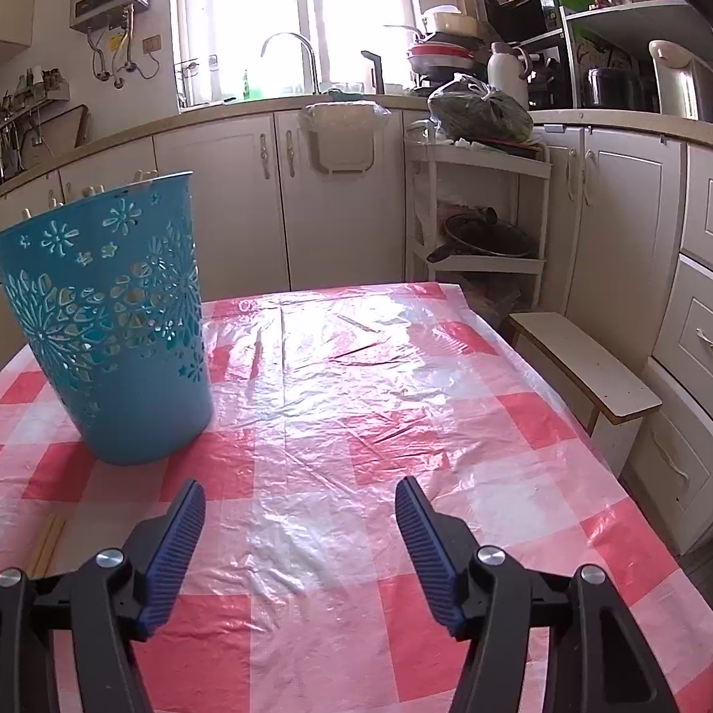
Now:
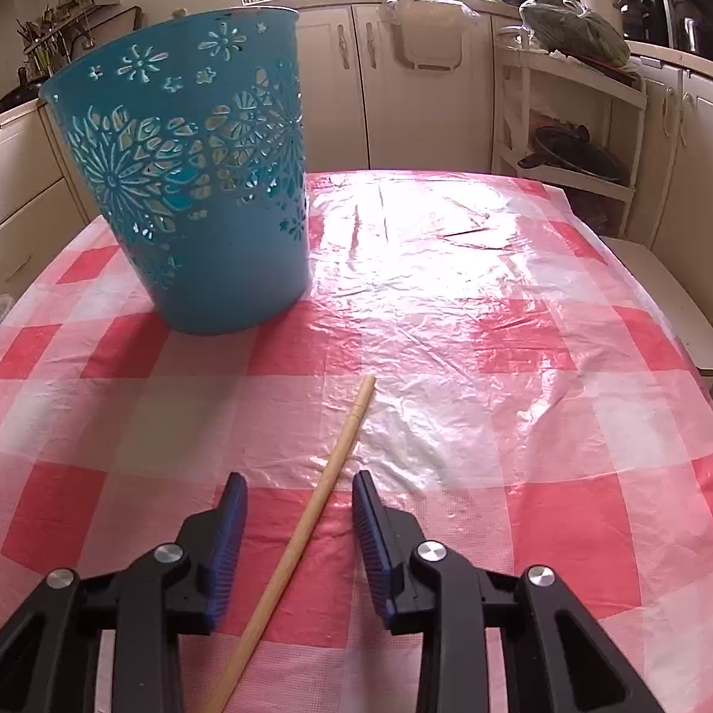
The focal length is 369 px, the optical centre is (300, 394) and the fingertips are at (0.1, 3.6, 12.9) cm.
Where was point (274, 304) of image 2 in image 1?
[180, 438]
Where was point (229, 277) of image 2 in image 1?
[140, 418]
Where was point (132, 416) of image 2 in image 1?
[67, 535]
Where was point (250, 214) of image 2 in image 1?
[152, 365]
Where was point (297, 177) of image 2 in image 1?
[192, 326]
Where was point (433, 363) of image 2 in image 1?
[315, 482]
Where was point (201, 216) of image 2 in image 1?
[113, 369]
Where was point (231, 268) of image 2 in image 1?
[140, 411]
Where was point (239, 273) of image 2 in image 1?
[147, 414]
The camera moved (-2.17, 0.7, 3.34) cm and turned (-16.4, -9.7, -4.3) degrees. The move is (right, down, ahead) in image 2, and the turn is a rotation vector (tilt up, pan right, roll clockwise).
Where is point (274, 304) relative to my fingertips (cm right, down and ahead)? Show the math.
In image 1: (180, 438)
Lens distortion: too large to triangulate
Depth by eye ~ 19.4 cm
Right of the camera = (x - centre x) * depth / focal length = (274 - 300) * 19.4 / 369 = -1.4 cm
Down from the camera = (y - centre y) * depth / focal length = (304 - 394) * 19.4 / 369 = -4.7 cm
From the fingertips = (right, down, depth) - fingertips = (-1.4, -4.7, 19.4) - (0.1, 3.6, 12.9) = (-1.5, -8.3, 6.5) cm
Is that point where the fingertips would close? no
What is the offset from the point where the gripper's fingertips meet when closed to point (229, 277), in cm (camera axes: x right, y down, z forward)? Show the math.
In image 1: (140, 418)
Lens distortion: too large to triangulate
Depth by eye ~ 16.8 cm
Right of the camera ~ -3.4 cm
Down from the camera ~ -5.6 cm
From the fingertips = (right, down, depth) - fingertips = (-3.4, -5.6, 16.8) - (0.1, 3.6, 12.9) = (-3.5, -9.2, 3.9) cm
Is that point where the fingertips would close? no
